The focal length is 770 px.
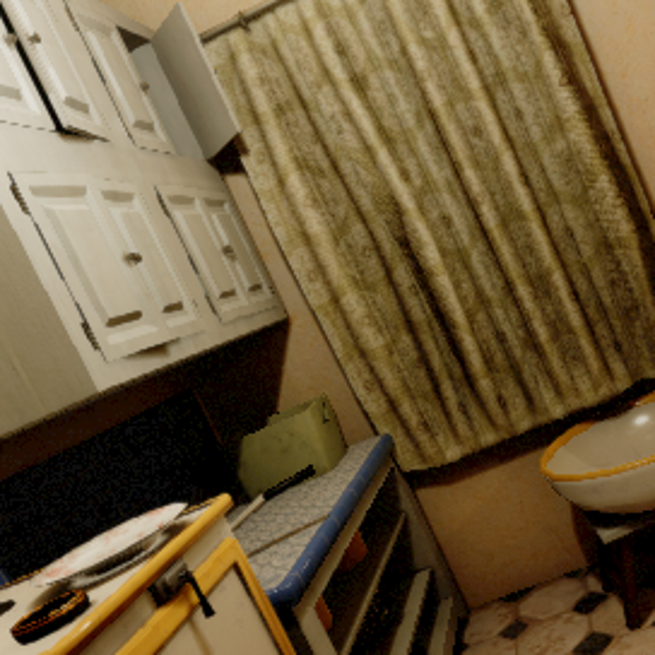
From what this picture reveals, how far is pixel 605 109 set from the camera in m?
2.53

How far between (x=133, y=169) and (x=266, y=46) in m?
0.78

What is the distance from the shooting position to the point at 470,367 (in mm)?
2716

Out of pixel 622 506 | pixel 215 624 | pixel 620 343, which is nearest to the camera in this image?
pixel 215 624

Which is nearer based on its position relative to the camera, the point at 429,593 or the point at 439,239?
the point at 439,239

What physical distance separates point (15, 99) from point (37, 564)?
1110 mm

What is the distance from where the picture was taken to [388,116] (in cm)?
268

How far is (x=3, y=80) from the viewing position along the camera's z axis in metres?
1.92

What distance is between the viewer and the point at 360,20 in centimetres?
273

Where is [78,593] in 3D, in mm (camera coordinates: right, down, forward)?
(-376, 419, 1266)

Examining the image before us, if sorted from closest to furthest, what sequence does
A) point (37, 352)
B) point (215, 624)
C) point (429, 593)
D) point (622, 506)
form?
1. point (215, 624)
2. point (37, 352)
3. point (622, 506)
4. point (429, 593)

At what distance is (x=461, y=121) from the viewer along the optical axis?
105 inches

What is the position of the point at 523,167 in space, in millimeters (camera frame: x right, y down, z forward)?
(688, -548, 2617)

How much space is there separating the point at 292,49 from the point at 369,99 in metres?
0.31

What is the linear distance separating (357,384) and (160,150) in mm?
1026

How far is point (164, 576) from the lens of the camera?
135 centimetres

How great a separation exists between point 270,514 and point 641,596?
4.20 ft

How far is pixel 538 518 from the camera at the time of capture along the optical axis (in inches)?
113

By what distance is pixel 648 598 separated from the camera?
94.6 inches

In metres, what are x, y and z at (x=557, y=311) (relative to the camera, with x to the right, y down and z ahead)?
(0.83, -0.05, 2.68)

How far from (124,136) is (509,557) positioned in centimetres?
201

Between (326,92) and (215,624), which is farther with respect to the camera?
(326,92)

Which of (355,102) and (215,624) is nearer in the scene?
(215,624)
